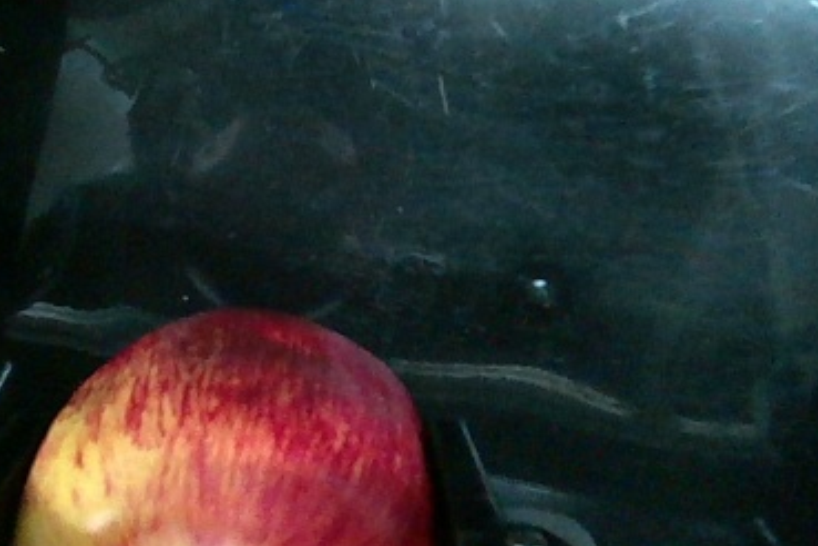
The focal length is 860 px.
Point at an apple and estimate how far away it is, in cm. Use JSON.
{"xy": [227, 511], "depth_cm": 11.5}
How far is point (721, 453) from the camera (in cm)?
22.5
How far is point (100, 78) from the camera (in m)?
0.20
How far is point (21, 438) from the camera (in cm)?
14.5
